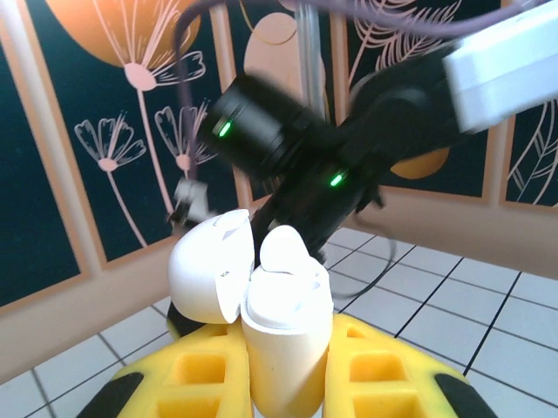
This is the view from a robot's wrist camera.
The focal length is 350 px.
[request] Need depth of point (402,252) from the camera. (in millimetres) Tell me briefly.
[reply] 749 mm or so.
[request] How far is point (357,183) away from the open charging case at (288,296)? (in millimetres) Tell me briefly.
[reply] The distance is about 170 mm.
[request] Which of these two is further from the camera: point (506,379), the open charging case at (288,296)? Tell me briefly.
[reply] Point (506,379) is the farther one.
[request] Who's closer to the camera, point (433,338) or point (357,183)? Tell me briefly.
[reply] Point (357,183) is nearer the lens.
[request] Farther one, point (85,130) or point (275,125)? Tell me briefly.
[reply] It would be point (85,130).
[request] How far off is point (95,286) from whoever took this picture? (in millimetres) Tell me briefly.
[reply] The depth is 591 mm.
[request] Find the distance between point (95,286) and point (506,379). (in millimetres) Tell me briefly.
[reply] Around 627 mm.
